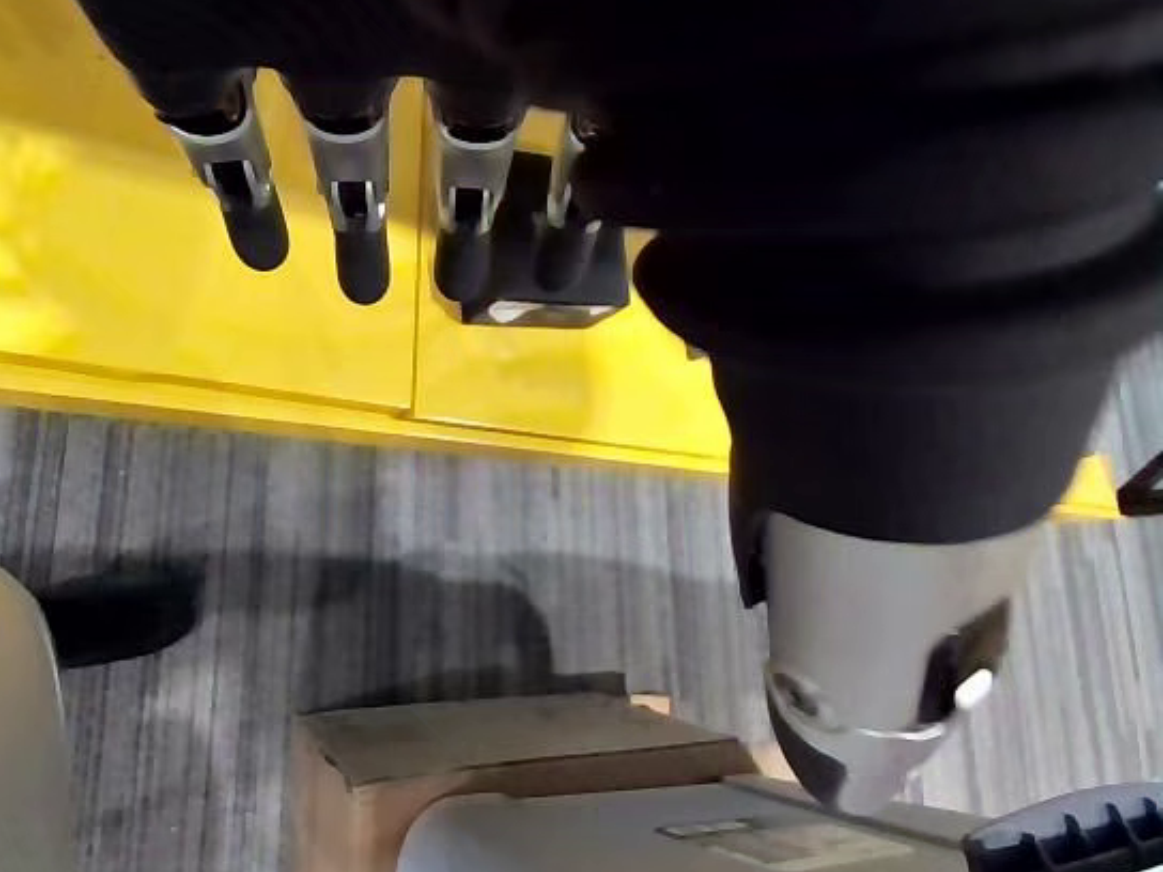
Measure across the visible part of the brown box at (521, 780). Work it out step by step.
True span ≈ 35.0 cm
Endpoints: (294, 800), (752, 761)
Span in the image = √((752 − 294)² + (800 − 761)²) = 460 px
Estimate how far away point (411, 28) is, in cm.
7.2
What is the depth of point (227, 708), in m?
0.501
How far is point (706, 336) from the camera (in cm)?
8.0
